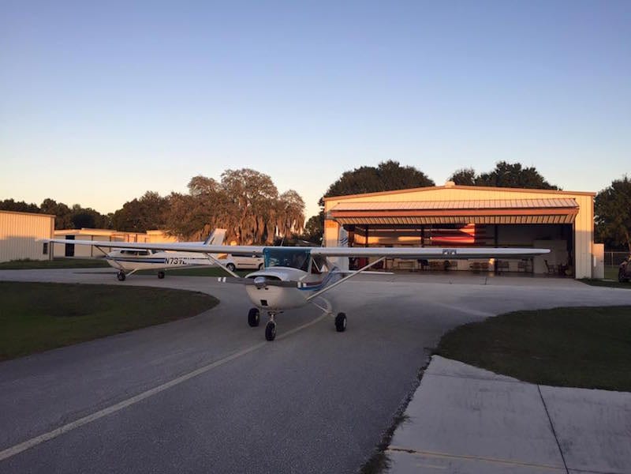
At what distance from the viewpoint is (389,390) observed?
736 centimetres

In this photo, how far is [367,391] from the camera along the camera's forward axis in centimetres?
729

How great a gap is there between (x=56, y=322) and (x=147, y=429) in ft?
33.8

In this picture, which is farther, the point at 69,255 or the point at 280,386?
the point at 69,255

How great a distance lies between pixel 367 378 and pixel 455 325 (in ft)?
21.7

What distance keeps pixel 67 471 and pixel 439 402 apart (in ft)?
14.6

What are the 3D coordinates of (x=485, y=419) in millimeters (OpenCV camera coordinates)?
(2025, 2176, 6035)

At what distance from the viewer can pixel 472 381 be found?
791 cm

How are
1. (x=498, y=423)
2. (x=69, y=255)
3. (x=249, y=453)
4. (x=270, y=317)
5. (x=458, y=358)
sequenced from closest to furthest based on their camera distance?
(x=249, y=453) → (x=498, y=423) → (x=458, y=358) → (x=270, y=317) → (x=69, y=255)

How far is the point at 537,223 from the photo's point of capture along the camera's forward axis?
3594 cm

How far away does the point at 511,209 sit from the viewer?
35312 mm

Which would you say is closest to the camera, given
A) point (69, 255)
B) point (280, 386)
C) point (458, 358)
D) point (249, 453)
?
point (249, 453)

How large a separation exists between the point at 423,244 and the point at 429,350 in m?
34.5

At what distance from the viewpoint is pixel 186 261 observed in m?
32.1

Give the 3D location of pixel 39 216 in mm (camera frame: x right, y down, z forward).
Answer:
(-28674, -2174, 52688)

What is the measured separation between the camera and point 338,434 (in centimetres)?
554

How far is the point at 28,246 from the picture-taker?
51000 millimetres

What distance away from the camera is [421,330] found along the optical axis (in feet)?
42.7

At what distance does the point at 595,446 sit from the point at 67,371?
302 inches

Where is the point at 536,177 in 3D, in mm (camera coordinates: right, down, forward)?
(34806, -9369, 79688)

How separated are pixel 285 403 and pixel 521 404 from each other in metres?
3.11

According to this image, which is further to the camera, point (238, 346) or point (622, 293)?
point (622, 293)

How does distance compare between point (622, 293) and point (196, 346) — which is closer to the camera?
point (196, 346)
